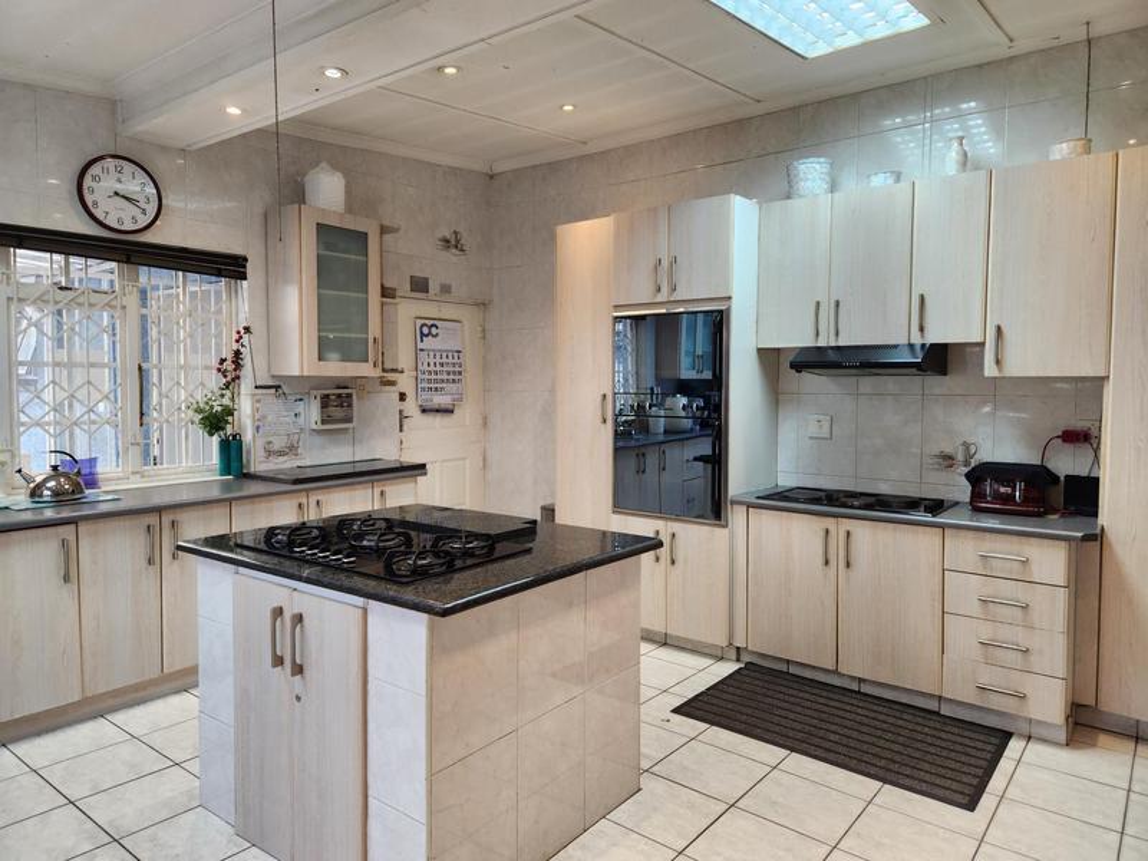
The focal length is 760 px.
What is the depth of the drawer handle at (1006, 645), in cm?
314.6
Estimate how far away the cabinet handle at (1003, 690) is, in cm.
320.5
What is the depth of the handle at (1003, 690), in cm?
320.5
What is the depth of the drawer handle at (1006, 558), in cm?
318.6
